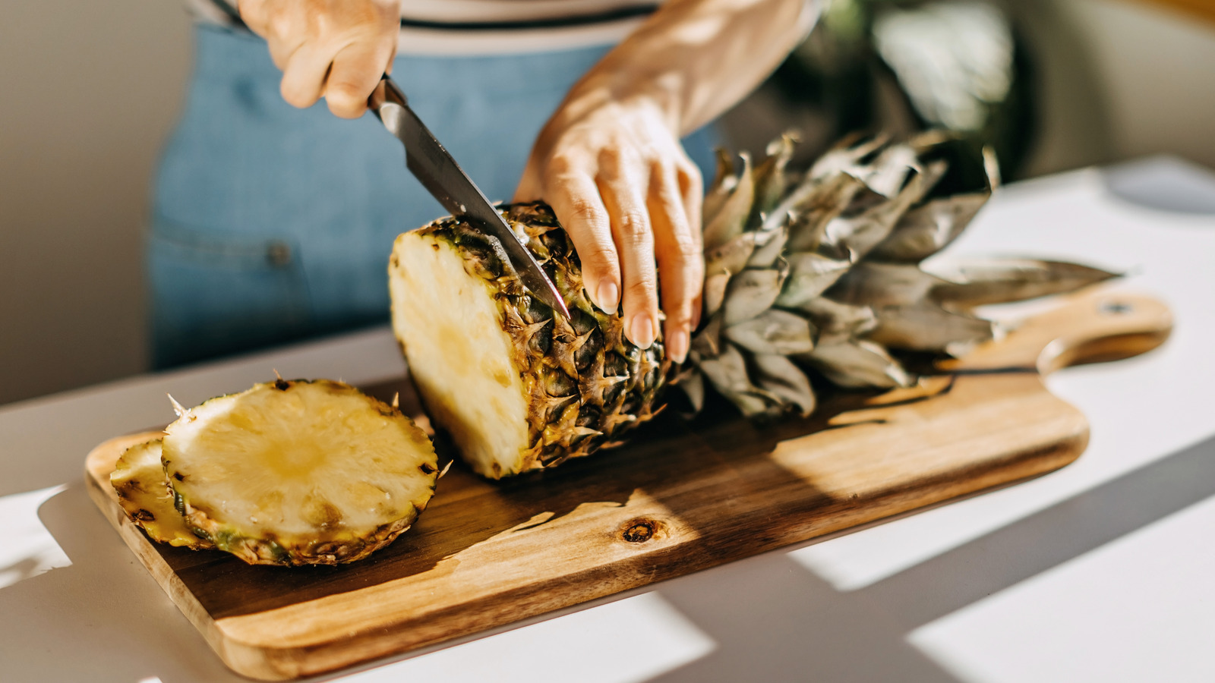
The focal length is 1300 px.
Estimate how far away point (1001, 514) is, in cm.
56.2
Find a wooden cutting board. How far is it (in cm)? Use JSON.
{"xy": [648, 502], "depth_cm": 54.7}
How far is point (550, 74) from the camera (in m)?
0.750
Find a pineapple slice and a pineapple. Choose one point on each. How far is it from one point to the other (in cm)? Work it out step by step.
Pineapple slice: at (298, 472), depth ≈ 49.7 cm
Pineapple: at (758, 304), depth ≈ 56.7 cm
Offset in the image plane ≈ 19.6 cm
Depth offset = 56.7 - 49.7 = 7.0 cm
Straight-line distance = sqrt(offset in the image plane^2 + depth offset^2) = sqrt(19.6^2 + 7.0^2) = 20.8 cm
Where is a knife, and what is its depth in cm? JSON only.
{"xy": [457, 189], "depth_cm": 54.1}
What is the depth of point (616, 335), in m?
0.544
